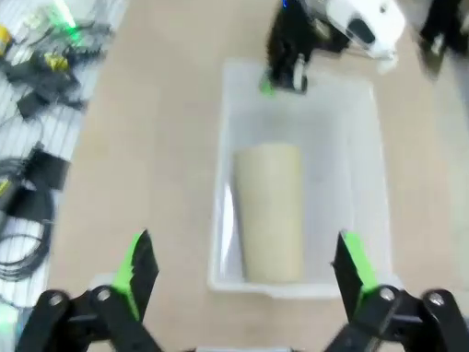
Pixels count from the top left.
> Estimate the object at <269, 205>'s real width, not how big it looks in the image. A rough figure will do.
Around 8 centimetres
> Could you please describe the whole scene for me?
A blurry view looks down on a light brown surface, where a pale cylindrical object lies in a white rectangular bin. Black gripper parts with bright green patches are at the bottom, and another dark mechanical arm reaches in from the top. Black cables and equipment are gathered along the left side.
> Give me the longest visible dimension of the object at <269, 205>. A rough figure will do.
Around 16 centimetres
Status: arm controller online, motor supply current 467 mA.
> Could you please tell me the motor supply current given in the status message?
The motor supply current is 467 mA.
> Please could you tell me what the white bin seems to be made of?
It looks like plastic.
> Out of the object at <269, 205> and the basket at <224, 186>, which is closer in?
The object at <269, 205>
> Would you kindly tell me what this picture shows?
The picture shows a beige cylindrical object in a white bin on a light brown surface, with robotic gripper parts around it and cables off to the left.
